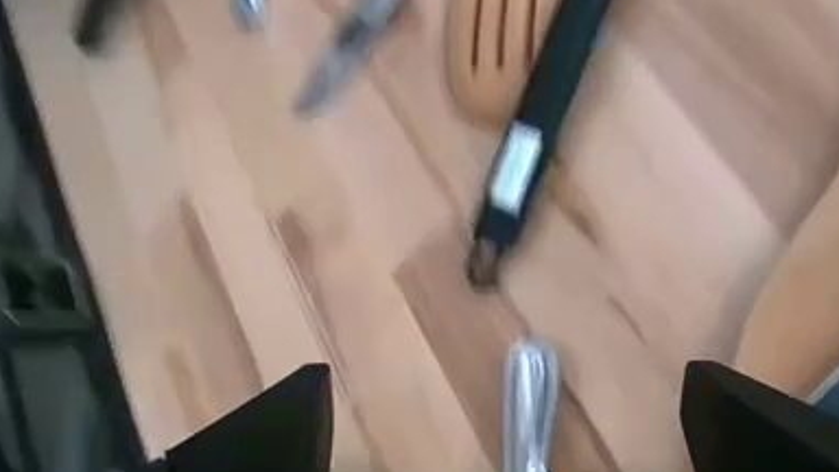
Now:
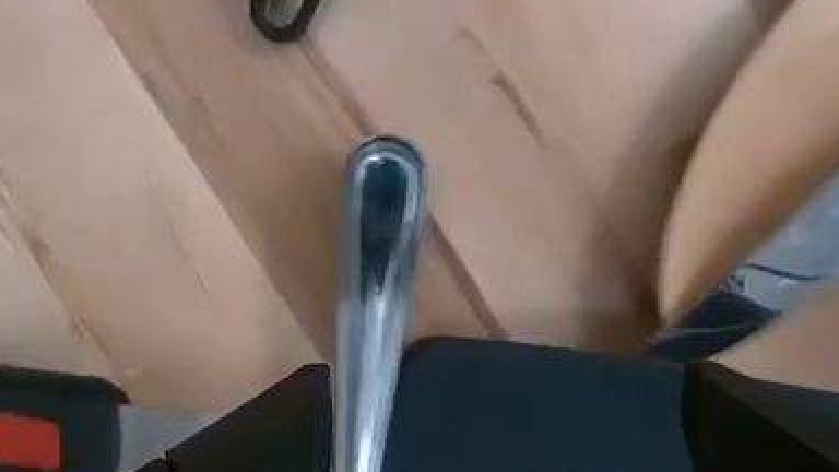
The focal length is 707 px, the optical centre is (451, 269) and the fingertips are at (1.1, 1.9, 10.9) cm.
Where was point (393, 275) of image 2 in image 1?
[535, 435]
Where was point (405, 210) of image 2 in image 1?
[543, 389]
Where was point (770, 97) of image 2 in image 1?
[795, 297]
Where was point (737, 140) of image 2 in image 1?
[774, 331]
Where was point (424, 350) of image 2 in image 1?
out of view
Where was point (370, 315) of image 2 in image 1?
[526, 465]
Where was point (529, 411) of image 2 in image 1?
out of view
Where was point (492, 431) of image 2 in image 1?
out of view
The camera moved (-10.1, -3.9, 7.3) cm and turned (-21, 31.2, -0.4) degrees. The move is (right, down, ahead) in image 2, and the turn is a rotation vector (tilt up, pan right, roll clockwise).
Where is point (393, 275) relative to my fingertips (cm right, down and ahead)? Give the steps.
Match in image 1: (535, 435)
Lens distortion: small
Corrected for the turn = (535, 435) rotated by (21, -31.2, 0.4) degrees = (127, 168)
Disparity in x = 127 - 393 = -266 px
Pixels from centre = 127 - 451 = -324 px
Depth = (focal length × move right - pixels from centre × move ahead) / disparity = (707 × (-10.1) - (-324) × 7.3) / (-266) = (-7140.7 - (-2365.2)) / (-266) = -4775.5 / (-266) = 18.0 cm
Right of the camera = (x - centre x) × depth / focal length = (393 - 451) × 18.0 / 707 = -1.5 cm
Down from the camera = (y - centre y) × depth / focal length = (275 - 269) × 18.0 / 707 = 0.2 cm
From the fingertips = (right, down, depth) - fingertips = (-1.5, 0.2, 18.0) - (1.1, 1.9, 10.9) = (-2.6, -1.7, 7.1) cm
Between the fingers? no
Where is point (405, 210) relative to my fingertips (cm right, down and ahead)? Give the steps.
Match in image 1: (543, 389)
Lens distortion: small
Corrected for the turn = (543, 389) rotated by (21, -31.2, 0.4) degrees = (134, 118)
Disparity in x = 134 - 405 = -271 px
Pixels from centre = 134 - 451 = -317 px
Depth = (focal length × move right - pixels from centre × move ahead) / disparity = (707 × (-10.1) - (-317) × 7.3) / (-271) = (-7140.7 - (-2314.1)) / (-271) = -4826.6 / (-271) = 17.8 cm
Right of the camera = (x - centre x) × depth / focal length = (405 - 451) × 17.8 / 707 = -1.2 cm
Down from the camera = (y - centre y) × depth / focal length = (210 - 269) × 17.8 / 707 = -1.5 cm
From the fingertips = (right, down, depth) - fingertips = (-1.2, -1.5, 17.8) - (1.1, 1.9, 10.9) = (-2.3, -3.4, 6.9) cm
Between the fingers? no
